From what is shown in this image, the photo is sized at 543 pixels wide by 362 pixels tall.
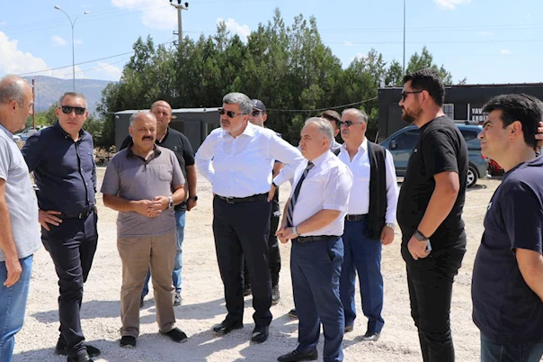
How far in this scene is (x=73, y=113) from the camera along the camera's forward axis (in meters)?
4.18

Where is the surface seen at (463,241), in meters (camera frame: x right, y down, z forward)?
(1.12, 0.36, 3.48)

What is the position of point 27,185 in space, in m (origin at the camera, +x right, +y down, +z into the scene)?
(-1.44, 0.03, 3.35)

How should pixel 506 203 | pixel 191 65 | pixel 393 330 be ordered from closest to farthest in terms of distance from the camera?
pixel 506 203 → pixel 393 330 → pixel 191 65

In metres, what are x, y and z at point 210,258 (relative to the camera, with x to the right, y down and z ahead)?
(-0.84, 1.07, 7.98)

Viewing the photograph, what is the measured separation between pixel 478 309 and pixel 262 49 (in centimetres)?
2816

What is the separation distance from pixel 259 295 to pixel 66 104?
2.20m

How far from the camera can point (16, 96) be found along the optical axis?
3.30m

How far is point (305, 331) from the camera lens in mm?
4438

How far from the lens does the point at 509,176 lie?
8.40ft

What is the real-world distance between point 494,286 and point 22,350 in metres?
3.65

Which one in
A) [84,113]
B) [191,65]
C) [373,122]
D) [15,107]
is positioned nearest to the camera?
[15,107]

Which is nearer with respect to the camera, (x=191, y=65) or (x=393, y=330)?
(x=393, y=330)

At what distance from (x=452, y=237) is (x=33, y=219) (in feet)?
8.08

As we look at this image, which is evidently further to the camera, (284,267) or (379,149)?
(284,267)

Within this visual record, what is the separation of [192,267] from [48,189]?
3.52m

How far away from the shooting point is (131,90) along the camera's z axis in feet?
98.9

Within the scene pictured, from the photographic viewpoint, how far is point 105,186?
4564 mm

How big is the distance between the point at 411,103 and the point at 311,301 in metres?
1.69

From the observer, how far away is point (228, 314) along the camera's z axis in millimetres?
5109

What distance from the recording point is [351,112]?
5078 mm

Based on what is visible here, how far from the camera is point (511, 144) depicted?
2.68 meters

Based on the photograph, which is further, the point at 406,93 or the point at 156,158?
the point at 156,158
